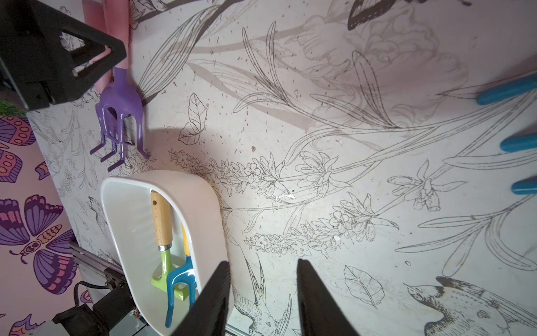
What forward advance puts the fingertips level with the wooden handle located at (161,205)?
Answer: around 6 inches
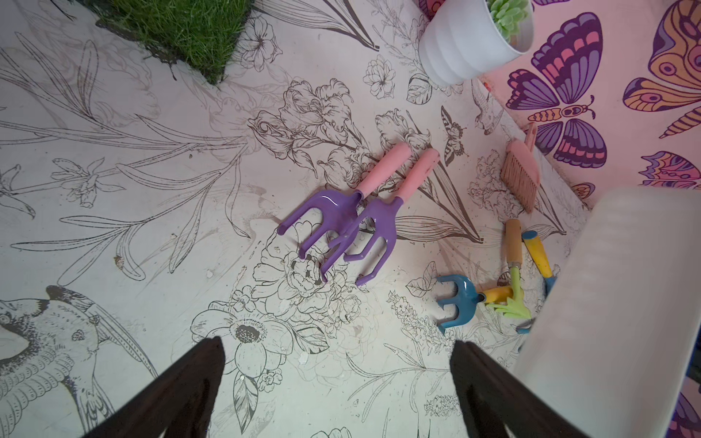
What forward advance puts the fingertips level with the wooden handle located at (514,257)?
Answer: around 11 inches
